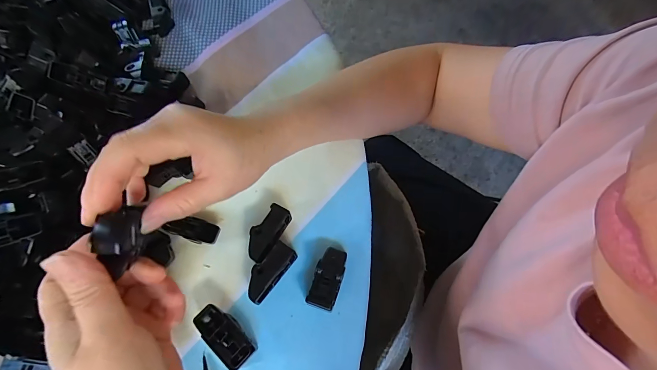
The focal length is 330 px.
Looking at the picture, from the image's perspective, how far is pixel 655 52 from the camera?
18.7 cm

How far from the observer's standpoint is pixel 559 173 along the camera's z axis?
24.4cm

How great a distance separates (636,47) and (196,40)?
0.401 m

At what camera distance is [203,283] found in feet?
0.884

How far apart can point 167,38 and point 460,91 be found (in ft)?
1.115

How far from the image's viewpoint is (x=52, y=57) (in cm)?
29.5

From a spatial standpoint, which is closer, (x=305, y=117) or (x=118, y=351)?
(x=118, y=351)

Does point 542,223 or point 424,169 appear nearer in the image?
point 542,223

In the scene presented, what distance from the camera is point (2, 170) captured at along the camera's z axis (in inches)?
9.41

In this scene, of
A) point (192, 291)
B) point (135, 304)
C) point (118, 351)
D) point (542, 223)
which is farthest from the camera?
point (192, 291)

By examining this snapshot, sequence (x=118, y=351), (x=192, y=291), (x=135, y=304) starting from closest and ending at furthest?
1. (x=118, y=351)
2. (x=135, y=304)
3. (x=192, y=291)

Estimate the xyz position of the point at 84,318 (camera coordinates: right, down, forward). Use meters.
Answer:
(-0.121, 0.066, 0.162)

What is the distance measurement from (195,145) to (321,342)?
0.173 m

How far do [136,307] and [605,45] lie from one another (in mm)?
354

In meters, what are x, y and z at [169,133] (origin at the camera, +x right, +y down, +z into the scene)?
(-0.091, -0.030, 0.187)

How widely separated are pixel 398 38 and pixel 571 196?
1.541 m

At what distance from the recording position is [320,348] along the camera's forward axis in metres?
0.251

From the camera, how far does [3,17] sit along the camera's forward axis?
300 millimetres

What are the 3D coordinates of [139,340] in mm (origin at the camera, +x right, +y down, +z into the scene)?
(-98, 81, 170)

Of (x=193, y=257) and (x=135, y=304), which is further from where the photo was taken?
(x=193, y=257)

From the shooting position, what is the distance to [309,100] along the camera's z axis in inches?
10.41

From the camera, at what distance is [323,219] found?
0.293m

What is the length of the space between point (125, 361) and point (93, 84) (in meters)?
0.246
